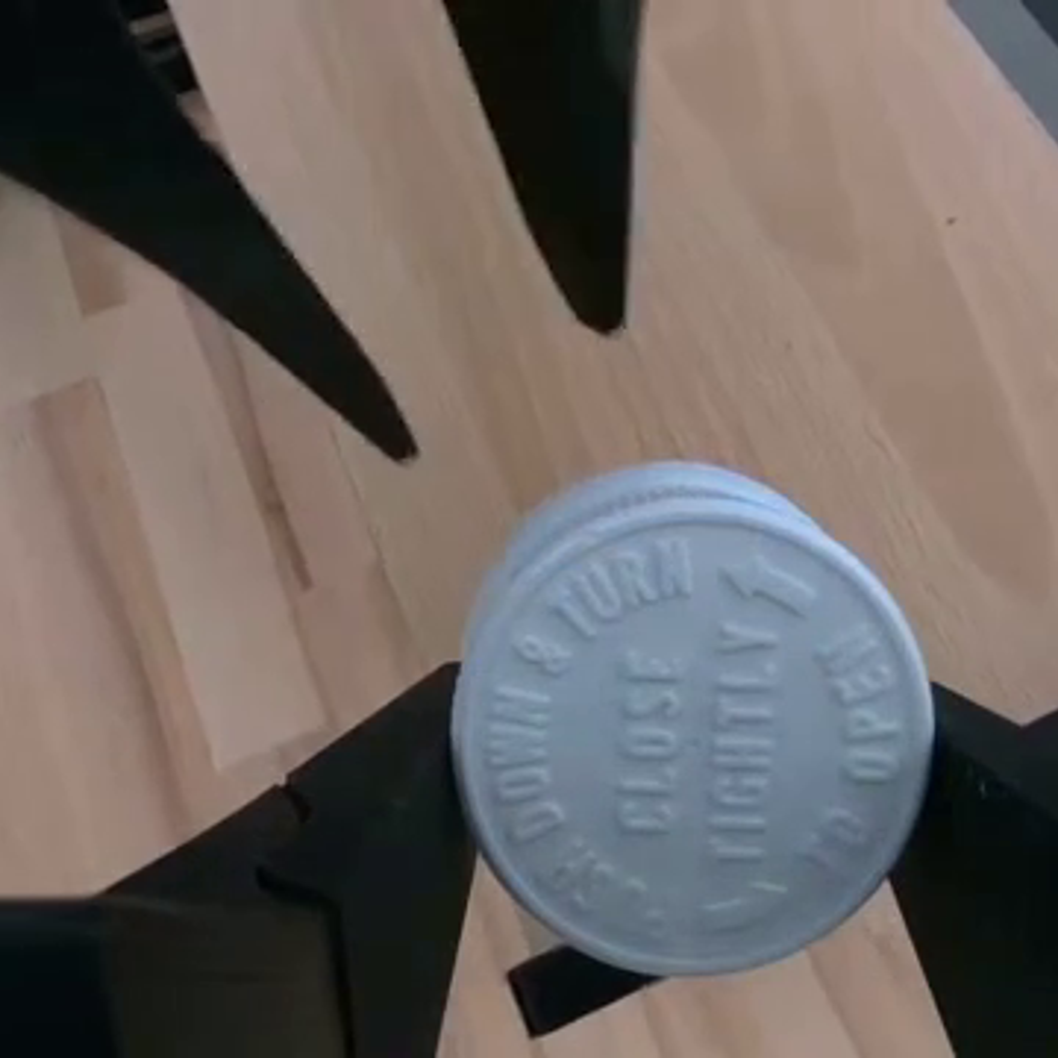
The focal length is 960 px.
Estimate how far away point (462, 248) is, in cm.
23.6
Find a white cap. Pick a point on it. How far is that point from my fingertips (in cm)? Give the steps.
Where the fingertips would meet: pixel (686, 697), depth ≈ 10.9 cm
White cap: pixel (695, 730), depth ≈ 8.4 cm
Ahead = object depth − fingertip depth = 8.4 − 10.9 = -2.5 cm
Right of the fingertips ≈ -0.2 cm
Down from the fingertips ≈ -0.1 cm
Distance = √(ahead² + right² + down²) = √((-2.5)² + (-0.2)² + (-0.1)²) = 2.5 cm
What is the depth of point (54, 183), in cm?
9.5
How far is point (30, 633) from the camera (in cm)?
35.6
